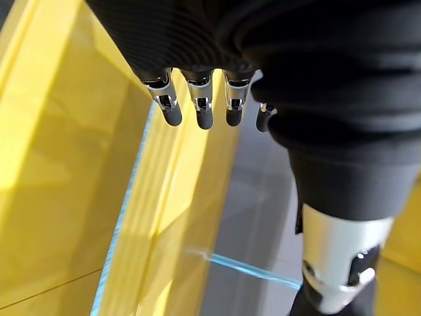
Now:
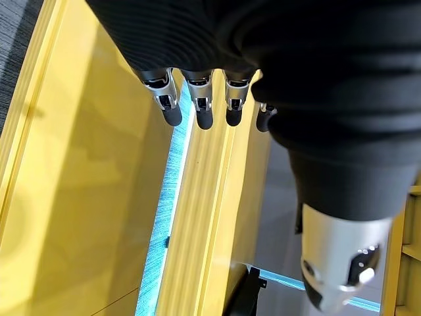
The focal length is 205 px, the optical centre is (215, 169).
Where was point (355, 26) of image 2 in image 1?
on the gripper
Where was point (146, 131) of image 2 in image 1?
[119, 114]
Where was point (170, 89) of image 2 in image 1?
on the gripper
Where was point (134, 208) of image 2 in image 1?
[102, 187]
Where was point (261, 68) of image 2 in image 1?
on the gripper
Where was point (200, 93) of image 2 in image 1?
on the gripper
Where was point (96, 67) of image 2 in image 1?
[73, 46]
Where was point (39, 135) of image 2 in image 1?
[12, 103]
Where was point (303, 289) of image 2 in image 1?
[260, 276]
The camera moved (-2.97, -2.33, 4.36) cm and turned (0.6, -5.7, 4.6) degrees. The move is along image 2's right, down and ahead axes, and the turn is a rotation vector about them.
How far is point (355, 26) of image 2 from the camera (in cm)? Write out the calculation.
Match in image 1: it moves with the camera, so can't triangulate
Depth ≈ 4.1 cm
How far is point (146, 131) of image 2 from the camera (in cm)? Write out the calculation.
Match in image 1: (119, 114)
Lens distortion: small
Without the rotation = (119, 114) rotated by (-0.6, 5.7, -4.6) degrees = (139, 125)
Shift in x = 139 - 146 = -7 px, too small to triangulate
Depth ≈ 49.1 cm
